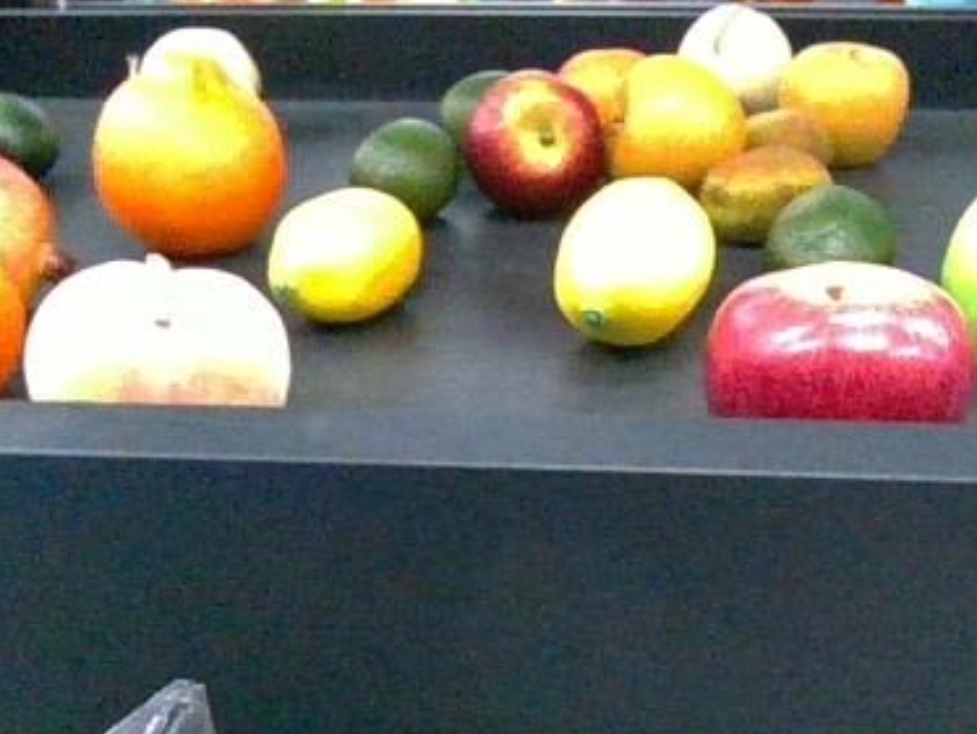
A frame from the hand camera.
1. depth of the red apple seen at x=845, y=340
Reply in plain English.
Depth: 29.3 centimeters.
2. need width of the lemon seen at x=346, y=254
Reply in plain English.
My estimate is 6.7 centimeters.
